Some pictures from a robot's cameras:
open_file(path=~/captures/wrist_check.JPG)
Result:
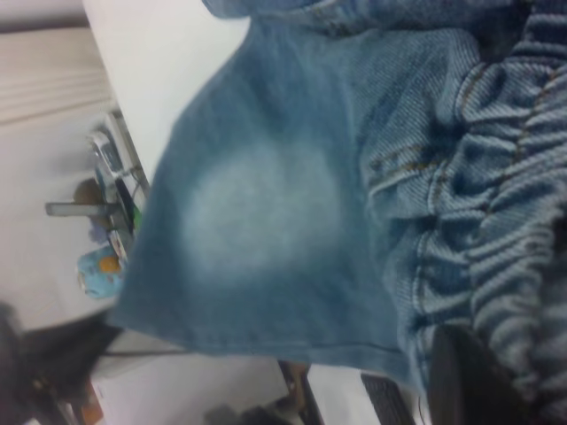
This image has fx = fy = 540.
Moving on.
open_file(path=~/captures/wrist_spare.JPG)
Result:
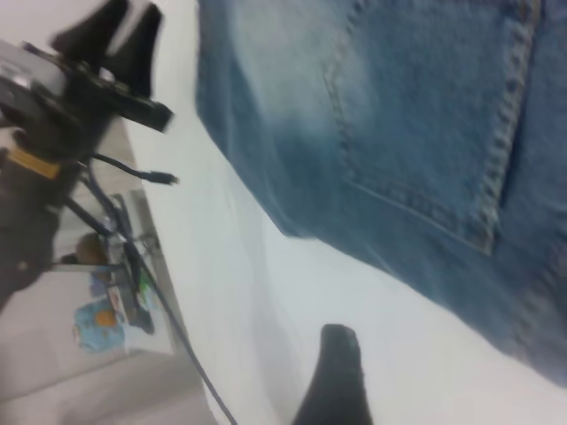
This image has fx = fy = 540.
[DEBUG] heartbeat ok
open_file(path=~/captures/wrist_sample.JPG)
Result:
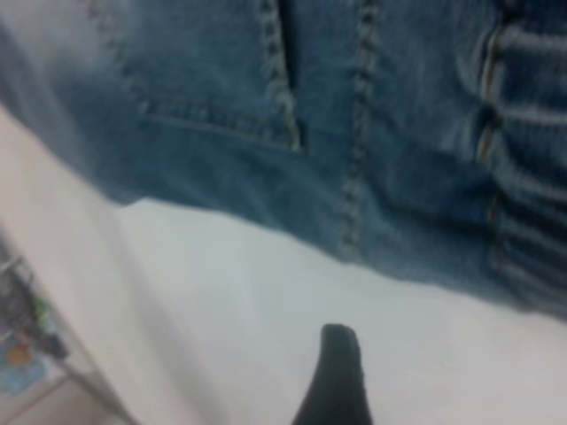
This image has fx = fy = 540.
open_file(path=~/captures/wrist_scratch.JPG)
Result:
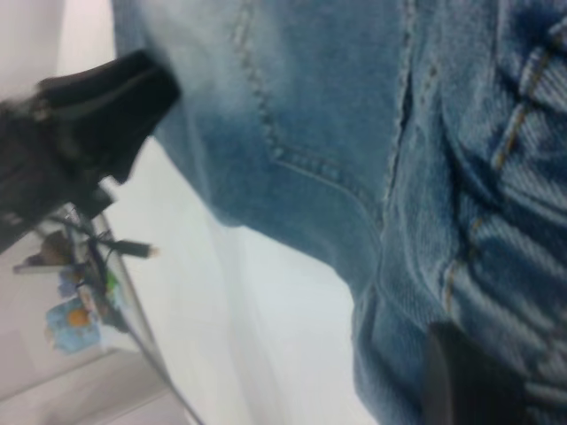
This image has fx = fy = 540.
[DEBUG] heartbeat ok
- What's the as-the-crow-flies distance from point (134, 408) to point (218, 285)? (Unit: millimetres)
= 2813
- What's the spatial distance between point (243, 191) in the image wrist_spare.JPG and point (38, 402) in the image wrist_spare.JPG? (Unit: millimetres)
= 3239
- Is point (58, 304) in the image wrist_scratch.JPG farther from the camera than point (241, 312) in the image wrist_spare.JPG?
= Yes.
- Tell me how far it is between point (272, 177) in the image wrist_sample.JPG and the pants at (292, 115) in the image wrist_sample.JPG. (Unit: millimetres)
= 34
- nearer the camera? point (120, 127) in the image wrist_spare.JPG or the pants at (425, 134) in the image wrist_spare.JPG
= pants at (425, 134) in the image wrist_spare.JPG
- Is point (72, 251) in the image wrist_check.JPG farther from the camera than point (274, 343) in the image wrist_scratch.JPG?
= Yes.
